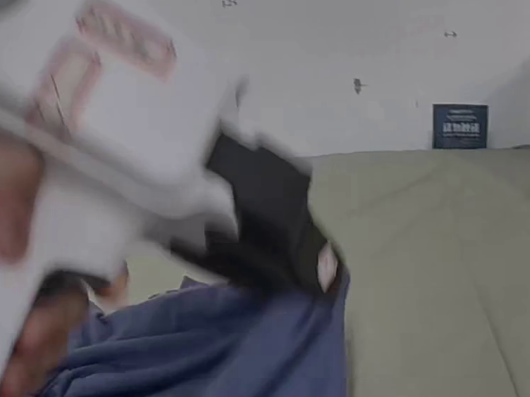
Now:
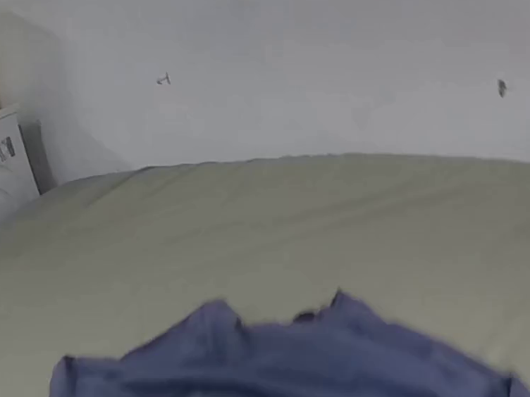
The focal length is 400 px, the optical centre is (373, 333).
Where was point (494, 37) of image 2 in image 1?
[345, 39]
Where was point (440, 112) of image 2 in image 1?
[302, 116]
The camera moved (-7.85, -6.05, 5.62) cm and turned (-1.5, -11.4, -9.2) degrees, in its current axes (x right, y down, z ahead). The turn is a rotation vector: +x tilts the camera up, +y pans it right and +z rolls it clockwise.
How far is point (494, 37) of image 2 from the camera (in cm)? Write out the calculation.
Same point in image 1: (345, 39)
Lens distortion: too large to triangulate
Depth: about 82.8 cm
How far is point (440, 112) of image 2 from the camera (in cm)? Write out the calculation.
Same point in image 1: (302, 116)
Lens distortion: too large to triangulate
Depth: about 97.5 cm
